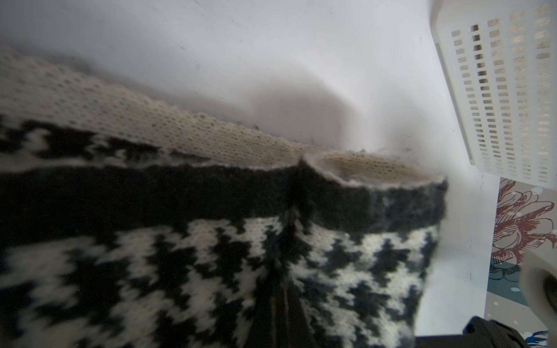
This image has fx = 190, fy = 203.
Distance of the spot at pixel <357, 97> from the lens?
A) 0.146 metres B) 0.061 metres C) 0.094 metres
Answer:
A
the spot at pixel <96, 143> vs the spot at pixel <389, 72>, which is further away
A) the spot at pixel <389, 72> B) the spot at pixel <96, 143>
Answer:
A
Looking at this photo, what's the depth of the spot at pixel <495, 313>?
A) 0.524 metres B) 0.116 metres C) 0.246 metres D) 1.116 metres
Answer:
A
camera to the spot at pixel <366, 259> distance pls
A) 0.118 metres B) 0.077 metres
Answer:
B
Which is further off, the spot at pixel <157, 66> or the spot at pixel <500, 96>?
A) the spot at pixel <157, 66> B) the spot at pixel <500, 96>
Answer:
B
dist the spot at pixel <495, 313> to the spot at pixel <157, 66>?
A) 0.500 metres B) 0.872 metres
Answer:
B
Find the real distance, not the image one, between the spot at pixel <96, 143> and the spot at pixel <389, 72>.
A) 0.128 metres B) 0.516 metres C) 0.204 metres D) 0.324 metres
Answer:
C
